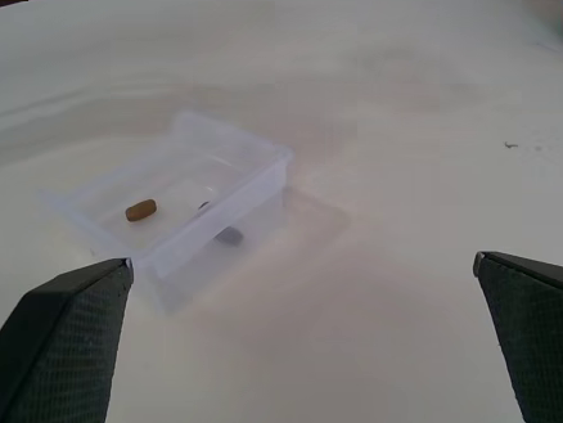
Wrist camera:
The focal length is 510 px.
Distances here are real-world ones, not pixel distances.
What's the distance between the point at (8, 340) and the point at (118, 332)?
Somewhere around 0.032 meters.
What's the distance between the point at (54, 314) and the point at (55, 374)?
Somewhere around 0.008 meters.
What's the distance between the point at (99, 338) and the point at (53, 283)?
Somewhere around 0.012 meters.
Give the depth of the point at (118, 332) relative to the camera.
Approximately 0.096 meters.
